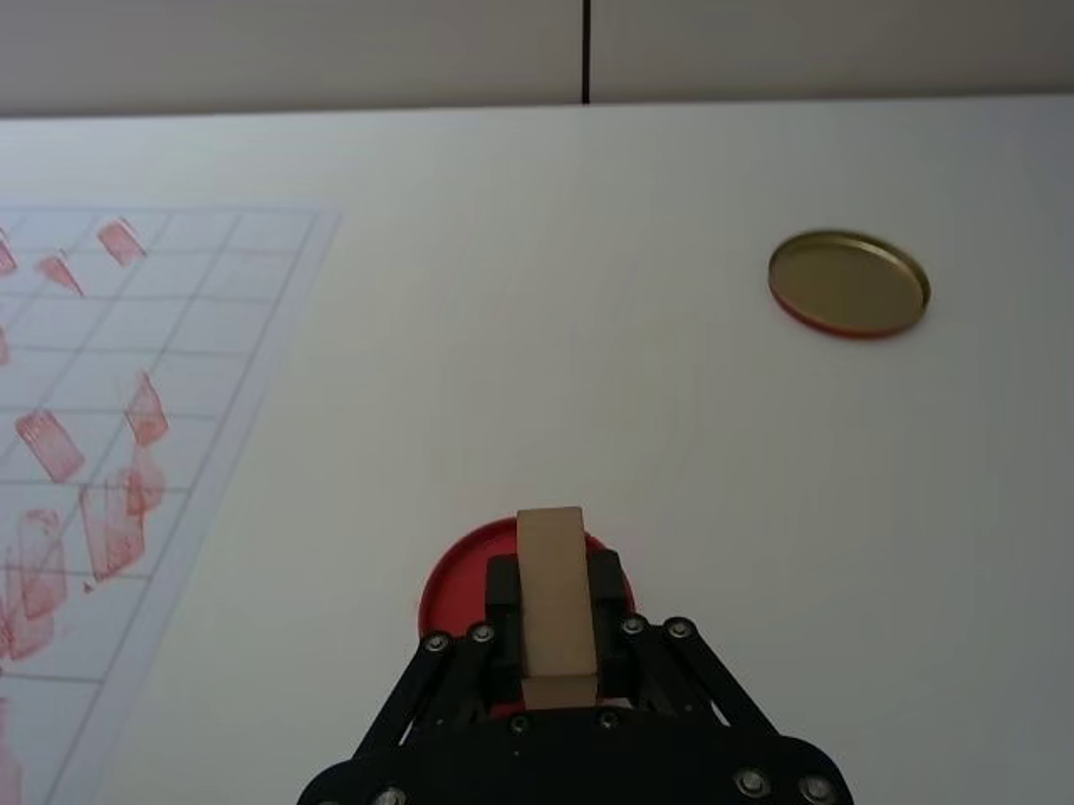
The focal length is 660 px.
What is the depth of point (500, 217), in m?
0.325
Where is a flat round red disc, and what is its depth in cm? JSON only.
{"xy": [455, 587], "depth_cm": 20.6}
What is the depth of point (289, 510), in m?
0.233
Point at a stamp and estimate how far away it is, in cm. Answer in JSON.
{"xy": [552, 609], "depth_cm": 15.8}
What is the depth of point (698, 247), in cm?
31.0
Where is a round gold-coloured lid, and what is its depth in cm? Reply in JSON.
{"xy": [848, 282], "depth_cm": 29.0}
